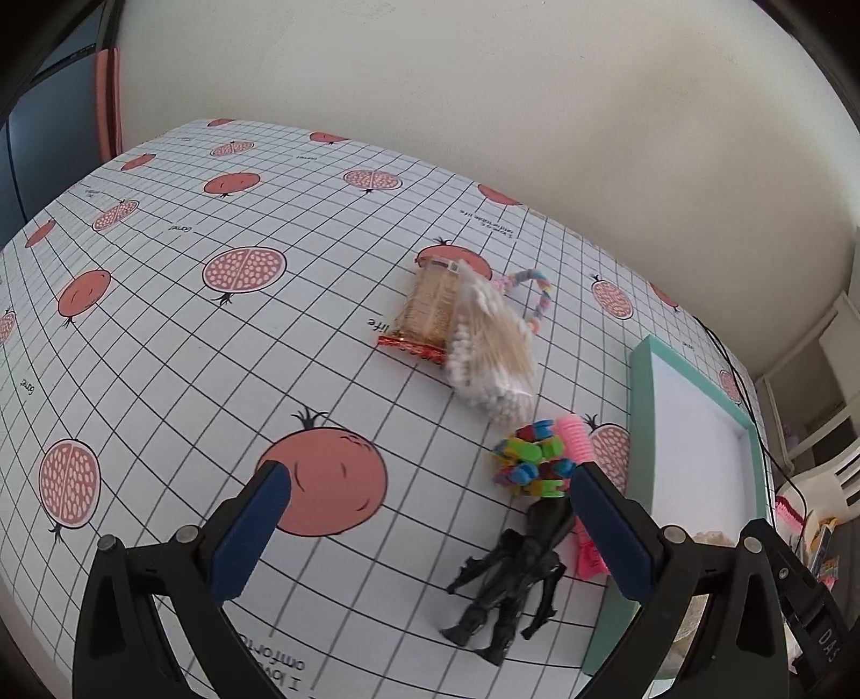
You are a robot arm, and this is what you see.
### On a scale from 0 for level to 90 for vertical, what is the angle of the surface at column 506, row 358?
15 deg.

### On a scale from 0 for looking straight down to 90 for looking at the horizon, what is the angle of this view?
40 deg.

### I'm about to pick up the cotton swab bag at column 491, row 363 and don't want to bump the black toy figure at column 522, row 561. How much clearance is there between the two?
5 cm.

